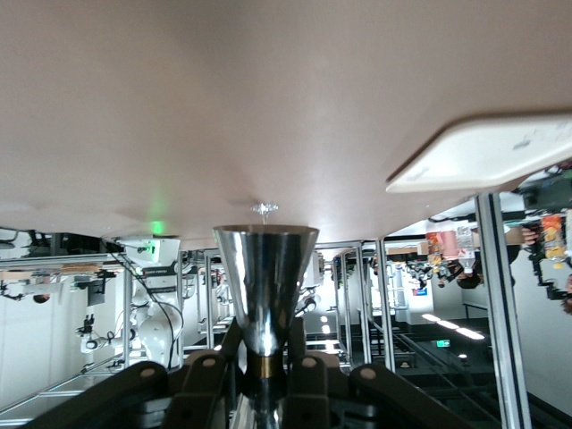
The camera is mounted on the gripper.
| real distance the shiny metal cone cup @ <265, 276> to the surface at <155, 343> | 1.27 meters |
| range to the surface at <224, 97> | 0.30 meters |
| farther item, the surface at <333, 70> vs the shiny metal cone cup @ <265, 276> | the surface at <333, 70> |
| the surface at <502, 276> observed depth | 0.74 meters |
| range to the surface at <197, 133> | 0.38 meters |
| farther object (the surface at <155, 343> | the surface at <449, 241>) | the surface at <449, 241> |
| the surface at <158, 394> camera distance | 0.11 meters |
| Euclidean the surface at <197, 133>–the surface at <502, 276> | 0.70 meters |
